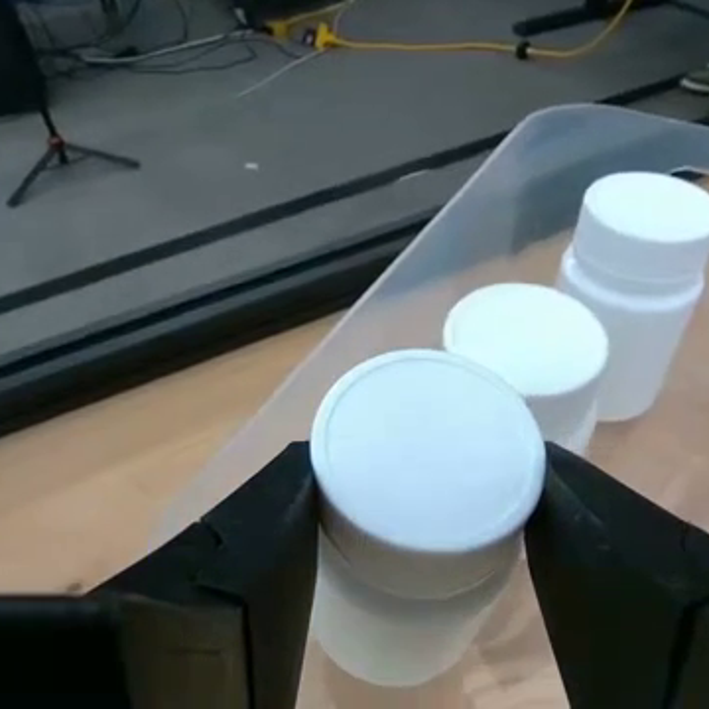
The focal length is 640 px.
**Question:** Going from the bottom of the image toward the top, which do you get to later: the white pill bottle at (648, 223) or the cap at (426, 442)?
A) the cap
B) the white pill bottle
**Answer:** B

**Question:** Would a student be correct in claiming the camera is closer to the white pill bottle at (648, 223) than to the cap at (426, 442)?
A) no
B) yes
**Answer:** A

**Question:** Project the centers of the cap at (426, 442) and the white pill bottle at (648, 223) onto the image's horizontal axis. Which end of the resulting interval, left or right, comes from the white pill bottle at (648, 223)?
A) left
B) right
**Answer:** B

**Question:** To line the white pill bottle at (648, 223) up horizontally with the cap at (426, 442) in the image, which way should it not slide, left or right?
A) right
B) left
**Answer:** A

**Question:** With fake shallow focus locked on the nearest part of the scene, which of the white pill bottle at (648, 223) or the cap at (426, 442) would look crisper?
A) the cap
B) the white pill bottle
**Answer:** A

